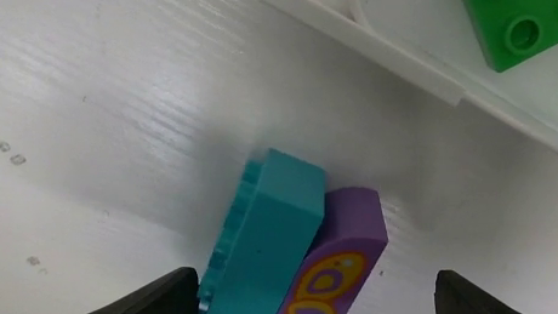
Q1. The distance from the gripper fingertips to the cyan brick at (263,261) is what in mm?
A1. 24 mm away.

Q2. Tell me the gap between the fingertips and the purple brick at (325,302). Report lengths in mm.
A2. Distance is 11 mm.

